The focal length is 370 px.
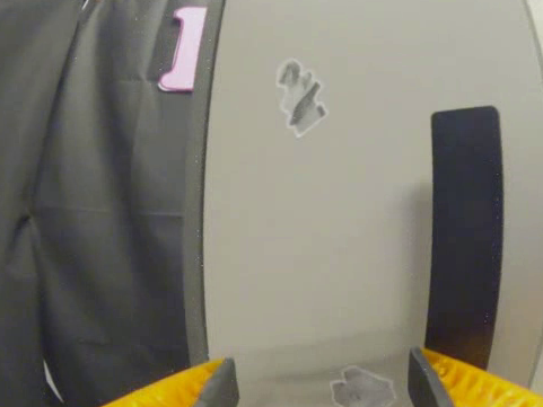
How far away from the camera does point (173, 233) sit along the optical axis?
91.1 centimetres

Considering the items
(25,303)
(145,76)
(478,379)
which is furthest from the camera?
(145,76)

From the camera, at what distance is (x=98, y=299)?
85.6cm

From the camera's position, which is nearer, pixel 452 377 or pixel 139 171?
pixel 452 377

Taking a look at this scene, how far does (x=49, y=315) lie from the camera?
819 millimetres

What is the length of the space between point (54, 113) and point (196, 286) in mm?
939

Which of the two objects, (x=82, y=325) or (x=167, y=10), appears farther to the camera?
(x=167, y=10)

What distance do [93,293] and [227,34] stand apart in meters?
0.833

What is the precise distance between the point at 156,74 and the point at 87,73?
0.772 feet

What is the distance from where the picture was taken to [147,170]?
36.71 inches

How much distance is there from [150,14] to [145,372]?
1245mm

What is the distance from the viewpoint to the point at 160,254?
0.899 meters

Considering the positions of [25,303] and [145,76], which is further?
[145,76]

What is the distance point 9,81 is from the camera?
29.70 inches

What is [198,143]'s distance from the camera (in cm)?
31.5

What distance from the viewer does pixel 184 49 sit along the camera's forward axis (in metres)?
0.996

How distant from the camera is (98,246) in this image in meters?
0.880

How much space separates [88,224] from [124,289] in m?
0.214

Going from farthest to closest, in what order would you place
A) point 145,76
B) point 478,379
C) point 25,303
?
1. point 145,76
2. point 25,303
3. point 478,379

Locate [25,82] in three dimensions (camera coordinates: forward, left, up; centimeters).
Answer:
(81.1, 72.4, 37.0)

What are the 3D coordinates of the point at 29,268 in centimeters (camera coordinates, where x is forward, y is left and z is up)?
(80.2, 65.4, -21.0)

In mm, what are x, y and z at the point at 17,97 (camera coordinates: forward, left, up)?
(790, 725, 314)

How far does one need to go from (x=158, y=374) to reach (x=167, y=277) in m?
0.313
